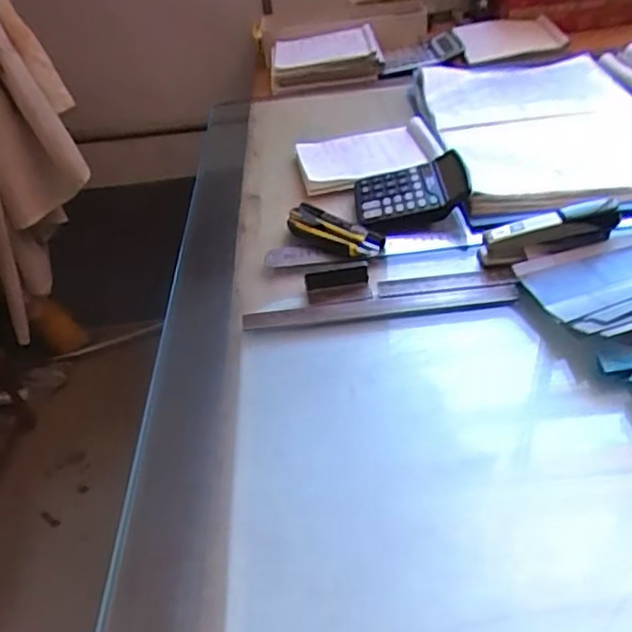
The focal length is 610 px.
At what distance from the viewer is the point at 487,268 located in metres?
0.72

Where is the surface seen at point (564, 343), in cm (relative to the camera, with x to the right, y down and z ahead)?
(24.1, 2.7, 59.4)

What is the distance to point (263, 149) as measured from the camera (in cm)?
104.7

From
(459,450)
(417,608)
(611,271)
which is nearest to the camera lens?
(417,608)

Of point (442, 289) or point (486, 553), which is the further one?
point (442, 289)

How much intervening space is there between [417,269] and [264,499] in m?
0.34

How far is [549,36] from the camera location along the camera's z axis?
153.3 centimetres

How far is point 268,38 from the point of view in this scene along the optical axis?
70.36 inches

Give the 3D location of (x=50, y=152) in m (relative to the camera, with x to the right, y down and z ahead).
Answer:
(-0.635, -0.391, 1.464)

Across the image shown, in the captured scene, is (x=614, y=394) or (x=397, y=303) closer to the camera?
(x=614, y=394)

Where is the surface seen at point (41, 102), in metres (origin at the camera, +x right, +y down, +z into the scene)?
(-0.636, -0.494, 1.418)

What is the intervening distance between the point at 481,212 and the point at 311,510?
476mm

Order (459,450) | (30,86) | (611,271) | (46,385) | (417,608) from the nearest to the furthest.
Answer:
(417,608) → (459,450) → (611,271) → (30,86) → (46,385)

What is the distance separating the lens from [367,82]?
145.6 cm

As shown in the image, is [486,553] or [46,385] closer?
[486,553]

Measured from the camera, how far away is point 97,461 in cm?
156.9

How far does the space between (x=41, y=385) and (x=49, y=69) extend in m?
0.89

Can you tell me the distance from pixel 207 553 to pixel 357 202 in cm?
52.3

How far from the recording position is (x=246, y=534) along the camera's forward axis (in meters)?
0.50

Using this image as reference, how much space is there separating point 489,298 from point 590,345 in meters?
0.13

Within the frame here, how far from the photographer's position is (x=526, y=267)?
0.68 metres

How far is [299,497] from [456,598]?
0.482 feet

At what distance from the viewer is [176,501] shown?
0.53m
